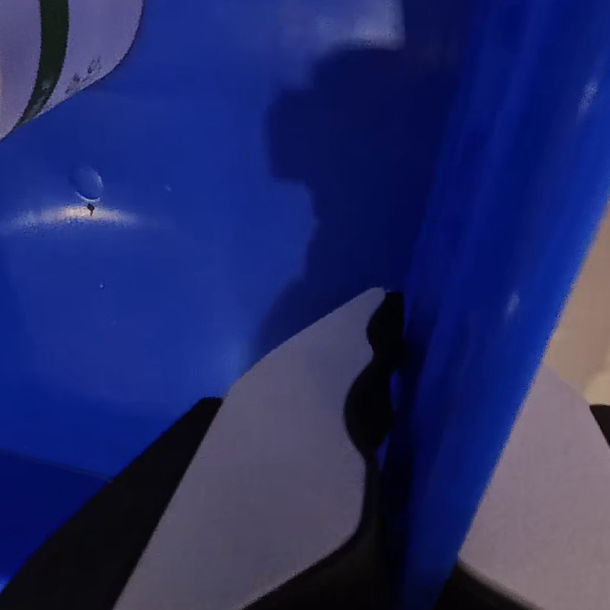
depth excess of the spot at pixel [171, 389] over the spot at pixel [98, 21] (centimeters) = 7.8
depth excess of the spot at pixel [440, 74] over the spot at pixel [160, 478] (centimeters) = 4.7
depth excess of the spot at pixel [357, 311] over the spot at pixel [441, 407] (centimeters) = 4.9
measured depth of the spot at pixel [311, 31] (centimeters) = 13.7
